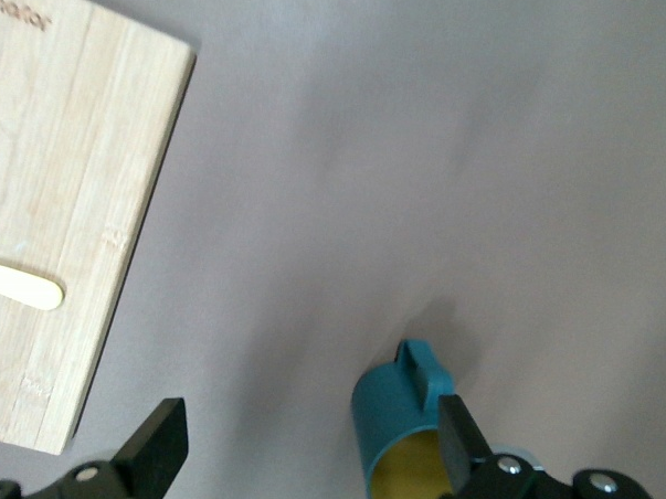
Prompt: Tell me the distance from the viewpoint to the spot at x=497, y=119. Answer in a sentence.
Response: The depth is 32.3 centimetres.

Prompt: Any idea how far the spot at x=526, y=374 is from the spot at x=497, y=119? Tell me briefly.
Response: Roughly 22.2 centimetres in a straight line.

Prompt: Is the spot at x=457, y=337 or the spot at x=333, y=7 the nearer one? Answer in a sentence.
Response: The spot at x=333, y=7 is closer to the camera.

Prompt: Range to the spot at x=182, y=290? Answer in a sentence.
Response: It's roughly 33.3 centimetres from the lens.

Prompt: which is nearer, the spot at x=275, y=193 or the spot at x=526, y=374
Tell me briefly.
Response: Should be the spot at x=275, y=193.

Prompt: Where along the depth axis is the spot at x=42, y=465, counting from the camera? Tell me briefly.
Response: Estimated at 35.0 centimetres.

